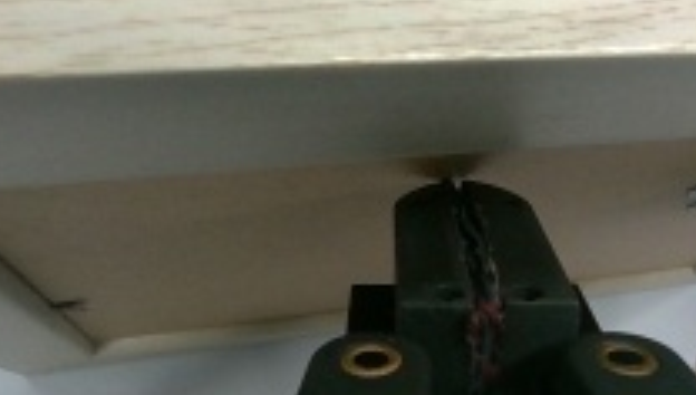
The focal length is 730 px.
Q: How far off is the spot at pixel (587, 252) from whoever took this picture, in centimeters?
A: 22.1 centimeters
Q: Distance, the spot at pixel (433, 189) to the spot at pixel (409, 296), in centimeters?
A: 4.0 centimeters
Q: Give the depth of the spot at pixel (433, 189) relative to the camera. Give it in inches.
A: 4.7 inches
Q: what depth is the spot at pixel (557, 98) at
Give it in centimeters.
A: 7.5 centimeters
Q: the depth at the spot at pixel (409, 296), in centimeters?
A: 8.1 centimeters
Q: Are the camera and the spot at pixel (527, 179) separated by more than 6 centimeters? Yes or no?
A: yes
